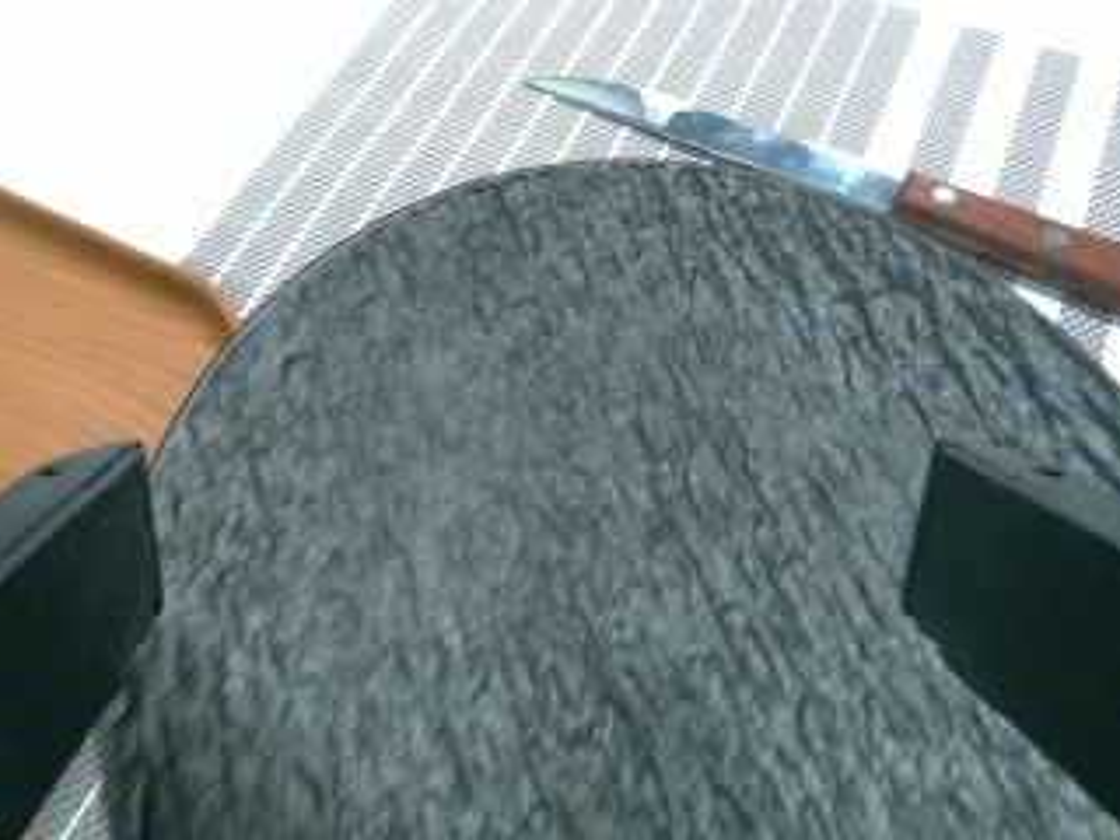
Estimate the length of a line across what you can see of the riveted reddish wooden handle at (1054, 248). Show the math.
Physical span ≈ 1.4 cm
Endpoints: (1043, 280), (1064, 224)
Apparent span = √((1064 - 1043)² + (280 - 224)²) = 60 px
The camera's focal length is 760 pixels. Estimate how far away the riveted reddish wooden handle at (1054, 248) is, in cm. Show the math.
Distance from the camera = focal length · physical span / apparent span = 760 · 1.4 / 60 = 17.7 cm
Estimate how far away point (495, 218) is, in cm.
17.9
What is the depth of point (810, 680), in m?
0.144
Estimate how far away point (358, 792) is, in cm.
13.5
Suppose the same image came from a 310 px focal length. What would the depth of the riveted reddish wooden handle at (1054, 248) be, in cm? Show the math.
Distance from the camera = focal length · physical span / apparent span = 310 · 1.4 / 60 = 7.2 cm
